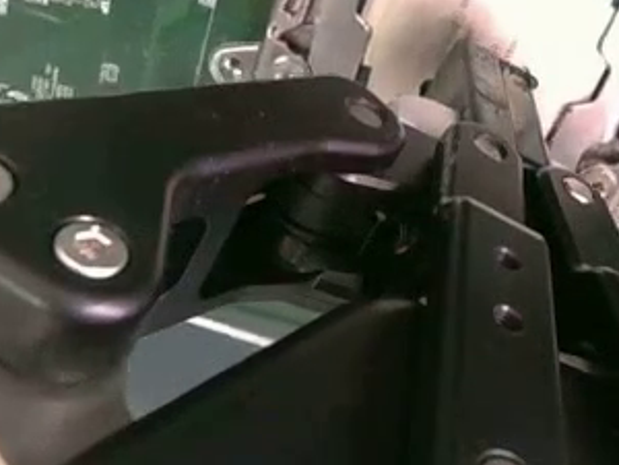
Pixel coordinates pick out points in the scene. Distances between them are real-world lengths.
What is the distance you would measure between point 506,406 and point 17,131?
0.052m

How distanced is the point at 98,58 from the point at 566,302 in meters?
0.122

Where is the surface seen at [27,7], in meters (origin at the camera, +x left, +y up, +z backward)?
(0.060, 0.048, -0.180)

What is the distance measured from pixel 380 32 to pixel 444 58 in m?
0.014

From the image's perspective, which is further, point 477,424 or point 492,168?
point 492,168

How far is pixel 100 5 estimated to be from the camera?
17.6 centimetres

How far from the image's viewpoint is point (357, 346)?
0.082 m

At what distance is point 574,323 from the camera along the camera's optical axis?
10.2 centimetres

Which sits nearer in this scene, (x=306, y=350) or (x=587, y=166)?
(x=306, y=350)

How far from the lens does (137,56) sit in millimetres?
181

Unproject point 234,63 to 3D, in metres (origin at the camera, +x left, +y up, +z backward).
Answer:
(0.016, 0.037, -0.178)

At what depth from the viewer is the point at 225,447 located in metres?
0.067

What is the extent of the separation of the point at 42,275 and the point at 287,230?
4.5cm

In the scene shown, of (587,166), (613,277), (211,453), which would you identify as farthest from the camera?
(587,166)

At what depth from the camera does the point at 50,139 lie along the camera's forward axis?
0.083 metres

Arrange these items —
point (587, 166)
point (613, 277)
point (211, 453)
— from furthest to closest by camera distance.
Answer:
point (587, 166) → point (613, 277) → point (211, 453)

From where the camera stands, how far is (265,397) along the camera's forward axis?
7.3 centimetres

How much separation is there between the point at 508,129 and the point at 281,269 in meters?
0.047

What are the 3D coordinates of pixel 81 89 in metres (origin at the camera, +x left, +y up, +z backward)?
(0.051, 0.032, -0.189)

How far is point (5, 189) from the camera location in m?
0.075

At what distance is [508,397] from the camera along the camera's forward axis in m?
0.072

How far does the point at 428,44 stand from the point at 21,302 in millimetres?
109

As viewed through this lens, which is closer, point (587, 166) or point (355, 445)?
point (355, 445)
